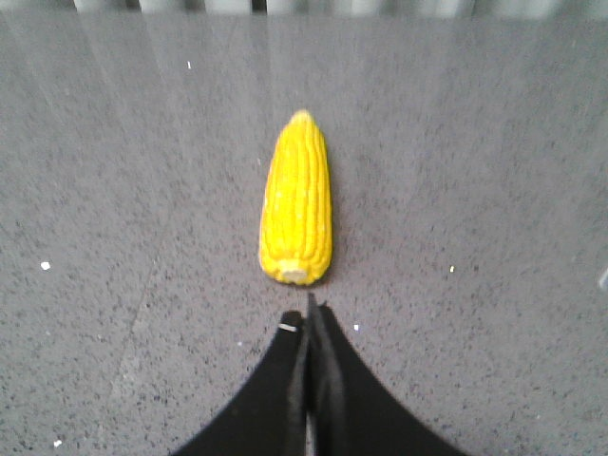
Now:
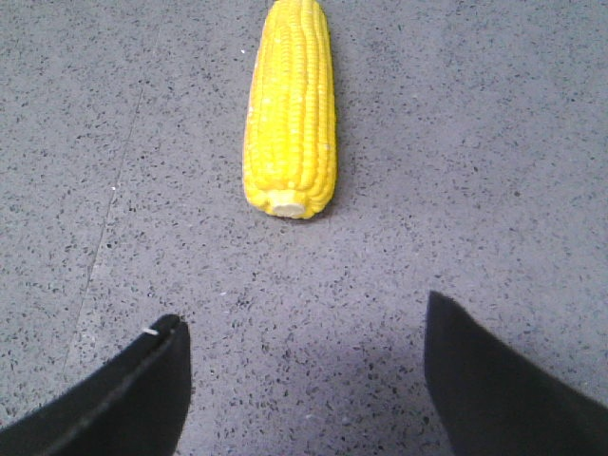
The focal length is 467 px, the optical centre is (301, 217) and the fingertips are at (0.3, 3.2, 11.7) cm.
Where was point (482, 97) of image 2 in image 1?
[446, 196]
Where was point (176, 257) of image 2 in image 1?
[202, 315]
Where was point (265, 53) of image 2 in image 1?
[278, 162]
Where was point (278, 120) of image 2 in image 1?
[287, 208]
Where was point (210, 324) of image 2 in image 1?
[228, 367]
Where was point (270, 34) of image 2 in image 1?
[281, 149]
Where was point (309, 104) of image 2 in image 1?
[311, 198]
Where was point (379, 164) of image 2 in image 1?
[366, 244]
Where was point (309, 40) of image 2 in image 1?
[311, 153]
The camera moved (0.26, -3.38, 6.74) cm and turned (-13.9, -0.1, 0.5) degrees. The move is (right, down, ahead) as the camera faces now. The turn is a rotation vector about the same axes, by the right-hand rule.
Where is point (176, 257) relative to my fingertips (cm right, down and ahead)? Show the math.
Same point in image 1: (202, 315)
Lens distortion: small
Without the rotation = (202, 315) rotated by (13.9, 0.1, -0.5) degrees = (205, 201)
Disparity in y = 201 - 257 = -56 px
Pixels from centre = 201 - 217 = -16 px
Depth = (focal length * move down - pixels from centre * move ahead) / disparity = (467 * (-3.38) - (-16) * 6.74) / (-56) = (-1578.46 - (-107.84)) / (-56) = -1470.62 / (-56) = 26.3 cm
Right of the camera = (x - centre x) * depth / focal length = (176 - 301) * 26.3 / 467 = -7.0 cm
Down from the camera = (y - centre y) * depth / focal length = (257 - 217) * 26.3 / 467 = 2.3 cm
Offset = (right, down, depth) - fingertips = (-7.0, 2.3, 26.3) - (0.3, 3.2, 11.7) = (-7.3, -0.9, 14.6) cm
Between the fingers? no
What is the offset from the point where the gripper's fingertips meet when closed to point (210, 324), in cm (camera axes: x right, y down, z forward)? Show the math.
Same point in image 1: (228, 367)
Lens distortion: small
Without the rotation = (228, 367) rotated by (13.9, 0.1, -0.5) degrees = (233, 249)
Disparity in y = 249 - 324 = -75 px
Pixels from centre = 249 - 217 = 32 px
Depth = (focal length * move down - pixels from centre * move ahead) / disparity = (467 * (-3.38) - 32 * 6.74) / (-75) = (-1578.46 - 215.68) / (-75) = -1794.14 / (-75) = 23.9 cm
Right of the camera = (x - centre x) * depth / focal length = (210 - 301) * 23.9 / 467 = -4.7 cm
Down from the camera = (y - centre y) * depth / focal length = (324 - 217) * 23.9 / 467 = 5.5 cm
Offset = (right, down, depth) - fingertips = (-4.7, 5.5, 23.9) - (0.3, 3.2, 11.7) = (-5.0, 2.3, 12.2) cm
Between the fingers? no
